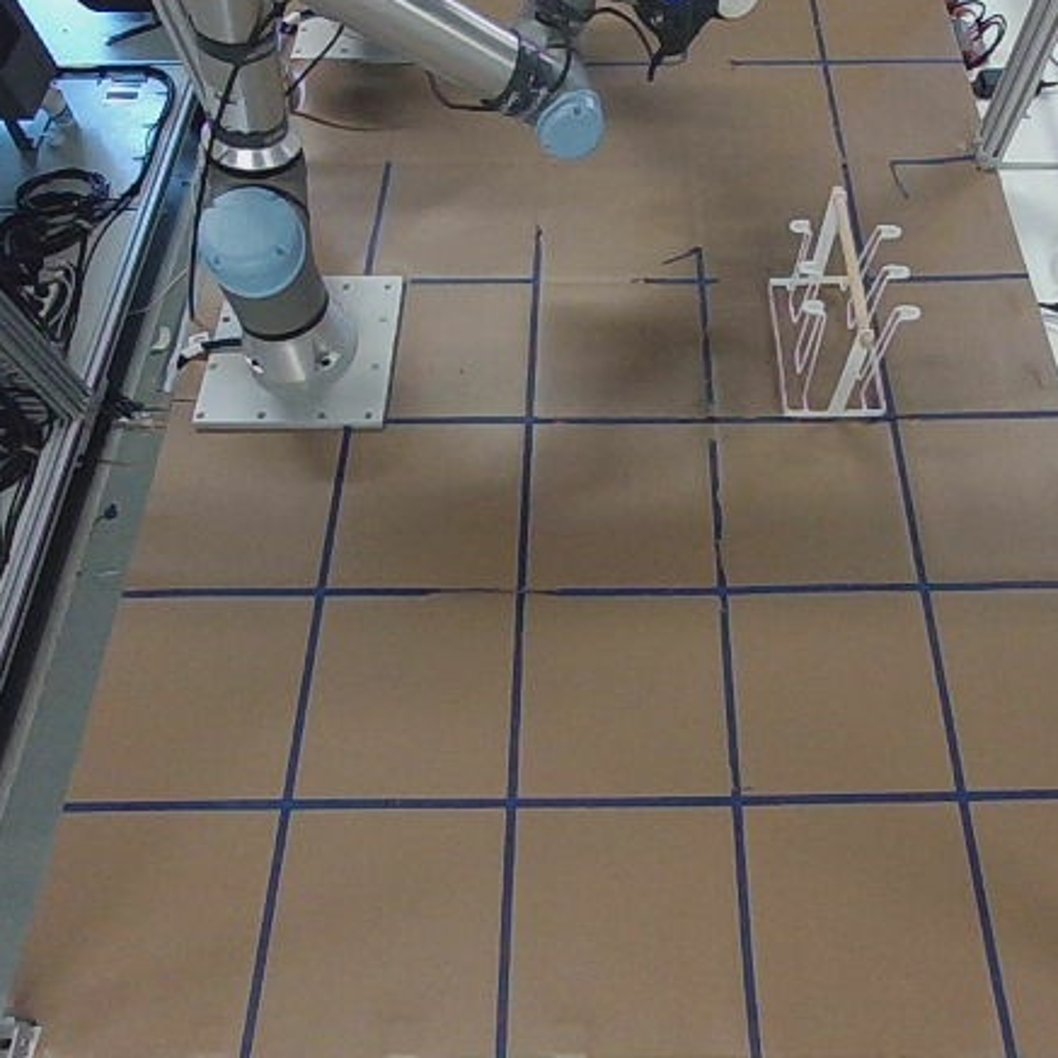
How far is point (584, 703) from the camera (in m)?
0.997
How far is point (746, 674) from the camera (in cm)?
101.0
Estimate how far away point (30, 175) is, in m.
2.316
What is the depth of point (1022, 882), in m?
0.901
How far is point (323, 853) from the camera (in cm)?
92.4
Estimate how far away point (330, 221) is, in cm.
136.3
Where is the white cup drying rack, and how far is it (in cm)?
(855, 335), 102.7 cm
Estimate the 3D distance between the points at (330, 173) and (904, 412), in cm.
94.9
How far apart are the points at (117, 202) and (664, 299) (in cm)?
174.4
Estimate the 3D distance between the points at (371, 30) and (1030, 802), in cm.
101.5
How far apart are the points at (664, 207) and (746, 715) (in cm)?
77.7
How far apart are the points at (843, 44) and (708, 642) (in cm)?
111.9
